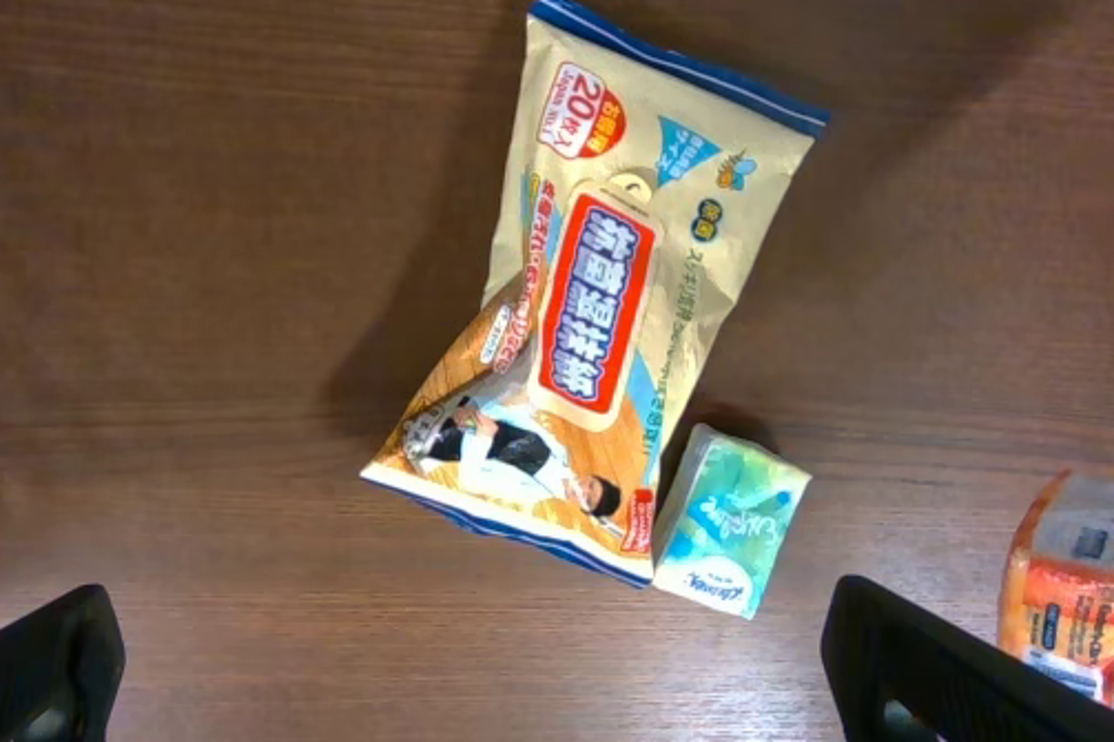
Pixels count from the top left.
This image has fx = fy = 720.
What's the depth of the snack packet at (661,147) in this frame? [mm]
300 mm

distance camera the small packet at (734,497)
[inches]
12.4 in

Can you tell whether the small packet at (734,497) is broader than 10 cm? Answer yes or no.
no

